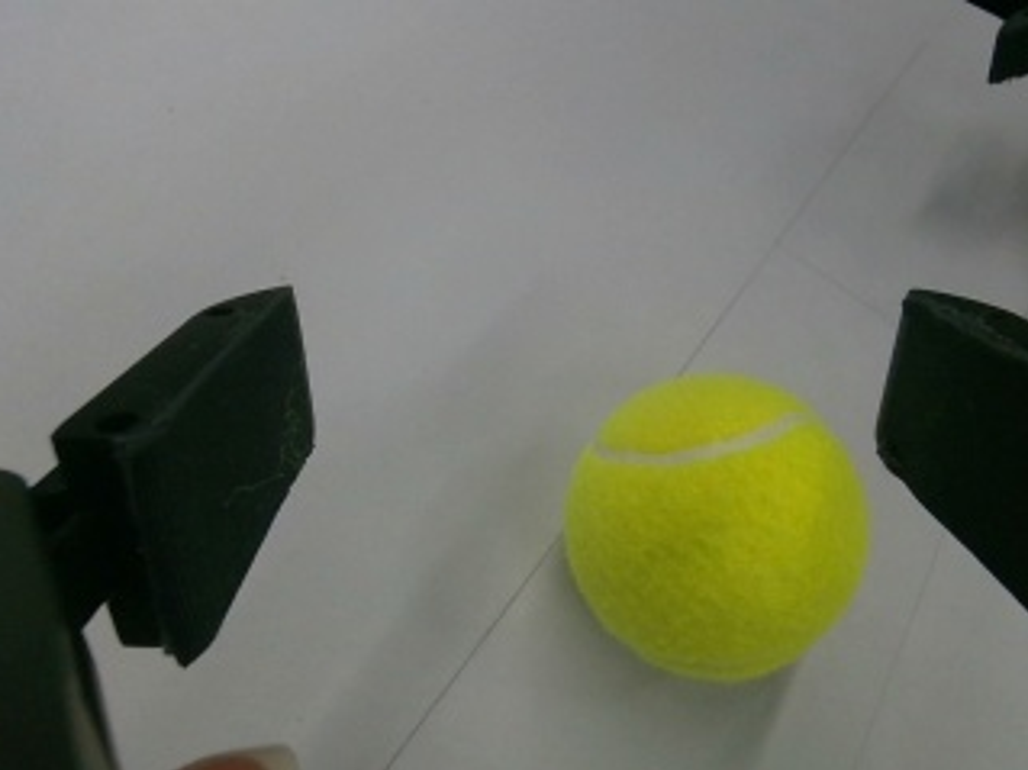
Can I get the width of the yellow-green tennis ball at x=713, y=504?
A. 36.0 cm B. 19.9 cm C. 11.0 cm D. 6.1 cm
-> D. 6.1 cm
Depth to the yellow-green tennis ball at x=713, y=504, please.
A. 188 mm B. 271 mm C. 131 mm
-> C. 131 mm
